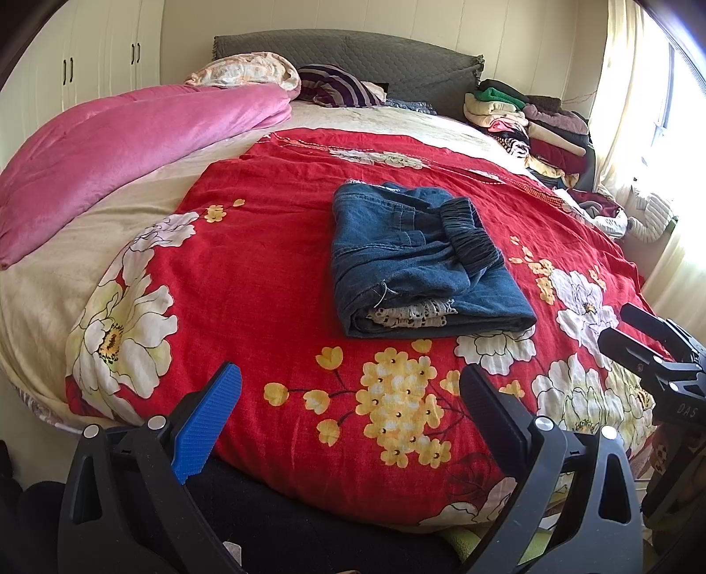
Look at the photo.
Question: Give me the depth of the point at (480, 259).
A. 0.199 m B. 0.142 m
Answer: A.

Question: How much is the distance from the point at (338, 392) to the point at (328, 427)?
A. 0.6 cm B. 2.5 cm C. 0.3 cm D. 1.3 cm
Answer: B.

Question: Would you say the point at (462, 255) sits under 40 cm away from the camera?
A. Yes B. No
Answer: A.

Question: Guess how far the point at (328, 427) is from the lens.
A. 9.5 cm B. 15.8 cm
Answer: B.

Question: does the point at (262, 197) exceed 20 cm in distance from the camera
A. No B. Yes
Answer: B.

